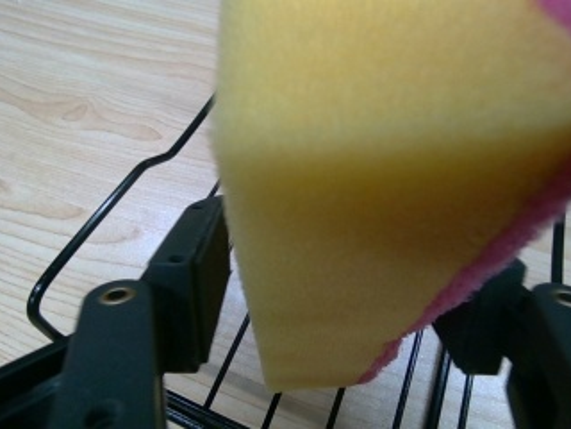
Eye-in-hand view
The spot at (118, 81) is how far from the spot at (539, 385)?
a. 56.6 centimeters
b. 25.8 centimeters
b. 25.8 centimeters
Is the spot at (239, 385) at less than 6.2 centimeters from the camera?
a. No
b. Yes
a. No
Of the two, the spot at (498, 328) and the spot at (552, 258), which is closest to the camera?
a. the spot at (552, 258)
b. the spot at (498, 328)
b. the spot at (498, 328)
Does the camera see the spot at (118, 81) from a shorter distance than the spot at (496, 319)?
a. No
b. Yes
a. No
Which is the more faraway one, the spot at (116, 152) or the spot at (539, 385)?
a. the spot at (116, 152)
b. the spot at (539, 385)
a. the spot at (116, 152)
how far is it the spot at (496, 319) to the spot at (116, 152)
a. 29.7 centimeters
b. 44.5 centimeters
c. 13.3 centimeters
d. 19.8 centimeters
d. 19.8 centimeters
